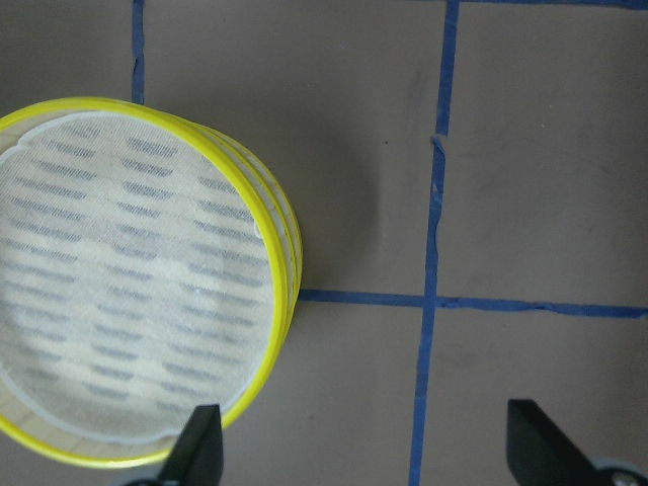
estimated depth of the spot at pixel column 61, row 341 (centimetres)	31
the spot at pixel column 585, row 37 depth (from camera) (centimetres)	35
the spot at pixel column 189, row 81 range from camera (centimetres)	37
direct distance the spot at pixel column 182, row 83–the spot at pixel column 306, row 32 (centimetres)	11
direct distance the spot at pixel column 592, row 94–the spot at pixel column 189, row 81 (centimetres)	31
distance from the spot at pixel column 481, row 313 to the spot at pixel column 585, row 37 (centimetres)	23
